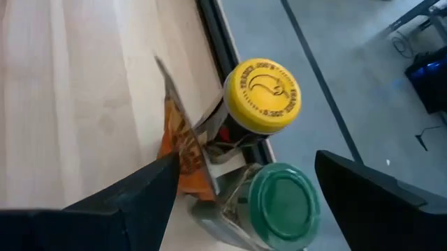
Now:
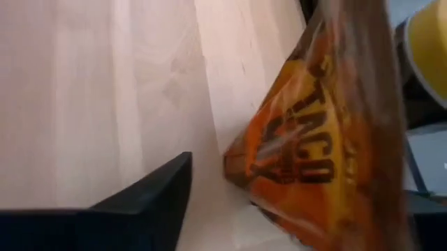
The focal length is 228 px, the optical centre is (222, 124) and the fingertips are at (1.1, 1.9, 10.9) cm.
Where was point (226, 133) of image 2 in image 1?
[148, 148]
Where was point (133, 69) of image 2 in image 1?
[72, 108]
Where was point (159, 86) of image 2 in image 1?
[94, 120]
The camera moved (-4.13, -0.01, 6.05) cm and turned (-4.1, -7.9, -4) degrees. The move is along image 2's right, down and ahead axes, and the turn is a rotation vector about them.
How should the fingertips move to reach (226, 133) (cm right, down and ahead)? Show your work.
Same point in image 1: (148, 148)
Lens distortion: small
Without the rotation = (148, 148) rotated by (4.1, 7.9, 4) degrees = (181, 127)
Parallax in x = 181 − 226 = -45 px
Pixels from centre = 181 − 222 = -41 px
Depth = (focal length × move right − pixels from centre × move ahead) ÷ parallax = (228 × (-4.13) − (-41) × 6.05) ÷ (-45) = (-941.64 − (-248.05)) ÷ (-45) = -693.59 ÷ (-45) = 15.4 cm
Right of the camera = (x − centre x) × depth ÷ focal length = (226 − 222) × 15.4 ÷ 228 = 0.3 cm
Down from the camera = (y − centre y) × depth ÷ focal length = (133 − 124) × 15.4 ÷ 228 = 0.6 cm
Offset = (right, down, depth) − fingertips = (0.3, 0.6, 15.4) − (1.1, 1.9, 10.9) = (-0.8, -1.3, 4.5) cm
Between the fingers? no
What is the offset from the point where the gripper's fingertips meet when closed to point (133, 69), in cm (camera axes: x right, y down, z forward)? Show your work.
Same point in image 1: (72, 108)
Lens distortion: small
Without the rotation = (72, 108) rotated by (4.1, 7.9, 4) degrees = (114, 85)
Parallax in x = 114 − 133 = -19 px
Pixels from centre = 114 − 222 = -108 px
Depth = (focal length × move right − pixels from centre × move ahead) ÷ parallax = (228 × (-4.13) − (-108) × 6.05) ÷ (-19) = (-941.64 − (-653.4)) ÷ (-19) = -288.24 ÷ (-19) = 15.2 cm
Right of the camera = (x − centre x) × depth ÷ focal length = (133 − 222) × 15.2 ÷ 228 = -5.9 cm
Down from the camera = (y − centre y) × depth ÷ focal length = (69 − 124) × 15.2 ÷ 228 = -3.7 cm
Offset = (right, down, depth) − fingertips = (-5.9, -3.7, 15.2) − (1.1, 1.9, 10.9) = (-7.0, -5.6, 4.3) cm
Between the fingers? no
